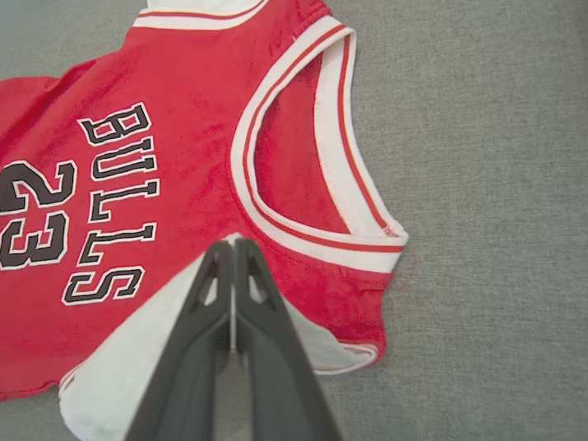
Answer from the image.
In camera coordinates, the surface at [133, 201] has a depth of 28 cm.
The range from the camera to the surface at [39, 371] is 25 cm.
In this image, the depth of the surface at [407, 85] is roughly 26 cm.
